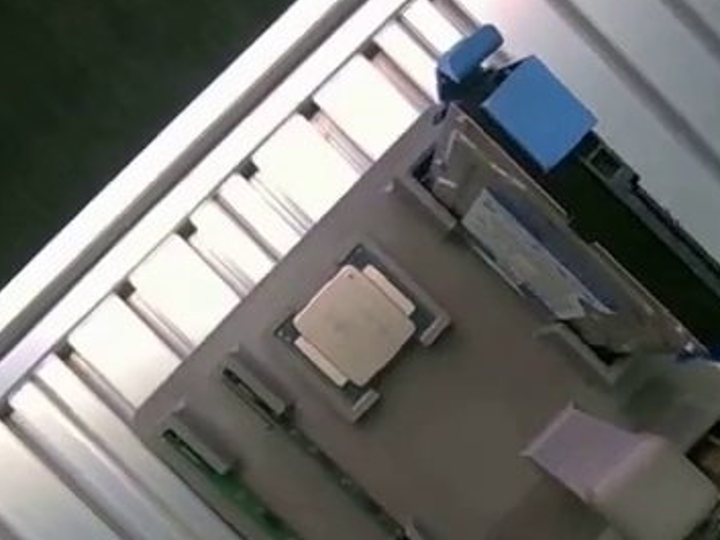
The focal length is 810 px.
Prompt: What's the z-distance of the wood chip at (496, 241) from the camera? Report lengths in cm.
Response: Not in the image

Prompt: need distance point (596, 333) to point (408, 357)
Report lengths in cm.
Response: Approx. 9 cm

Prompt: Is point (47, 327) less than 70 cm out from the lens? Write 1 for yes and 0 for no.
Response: 1

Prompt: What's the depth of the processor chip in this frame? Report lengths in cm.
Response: Approx. 35 cm

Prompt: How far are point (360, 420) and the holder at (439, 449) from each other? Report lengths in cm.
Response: Approx. 4 cm

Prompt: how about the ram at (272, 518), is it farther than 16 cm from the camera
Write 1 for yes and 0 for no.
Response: 1

